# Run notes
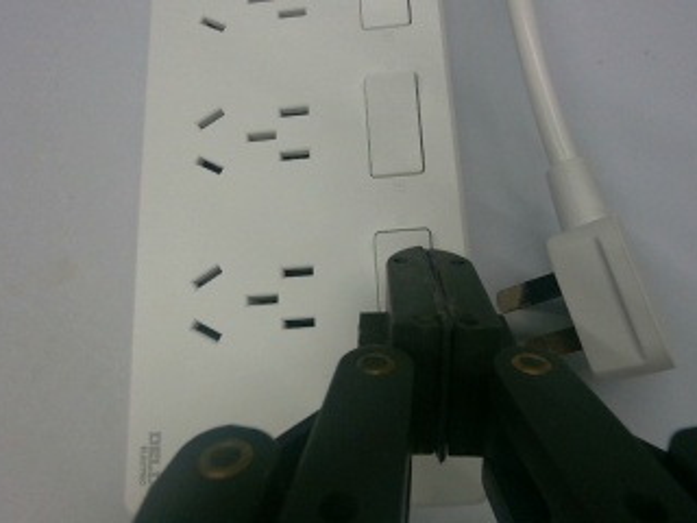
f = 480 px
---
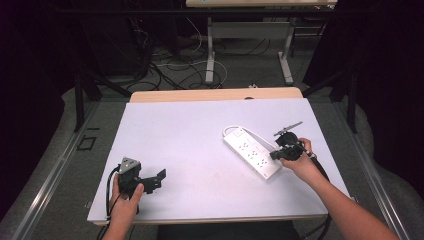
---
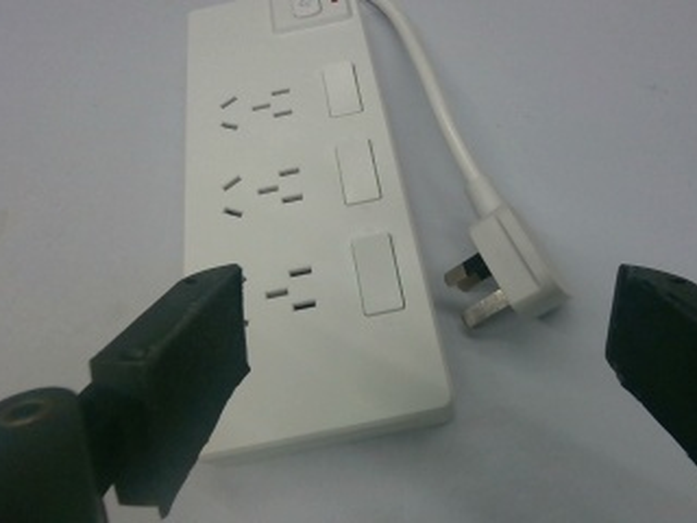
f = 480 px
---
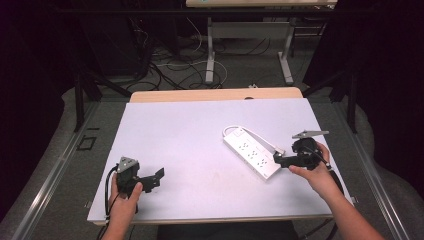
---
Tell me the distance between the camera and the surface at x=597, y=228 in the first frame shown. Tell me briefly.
Close to 10.0 centimetres.
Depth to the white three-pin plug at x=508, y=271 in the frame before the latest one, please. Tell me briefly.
Maybe 14.9 centimetres.
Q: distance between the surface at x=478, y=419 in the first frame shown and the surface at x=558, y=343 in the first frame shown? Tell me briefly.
5.1 centimetres or so.
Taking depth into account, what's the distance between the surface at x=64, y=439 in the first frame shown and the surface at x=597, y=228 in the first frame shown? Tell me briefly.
Approximately 15.9 centimetres.
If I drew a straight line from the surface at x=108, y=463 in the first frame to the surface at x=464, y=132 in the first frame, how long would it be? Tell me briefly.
Somewhere around 14.6 centimetres.
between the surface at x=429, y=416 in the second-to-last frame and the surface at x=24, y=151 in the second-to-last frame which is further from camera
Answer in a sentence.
It would be the surface at x=24, y=151 in the second-to-last frame.
